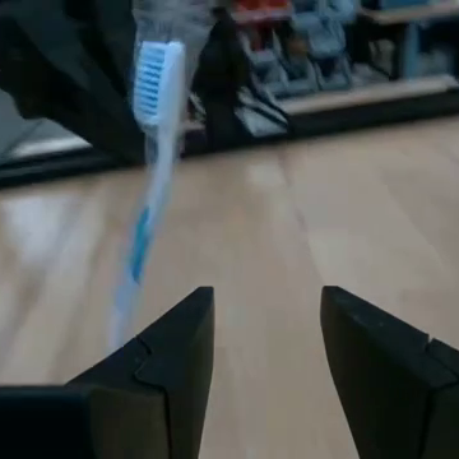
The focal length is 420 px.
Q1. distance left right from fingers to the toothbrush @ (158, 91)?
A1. 3.7 centimeters to the left.

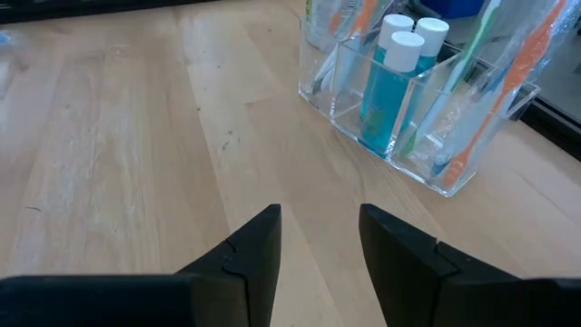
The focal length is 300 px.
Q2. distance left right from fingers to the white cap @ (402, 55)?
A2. 6.4 centimeters to the right.

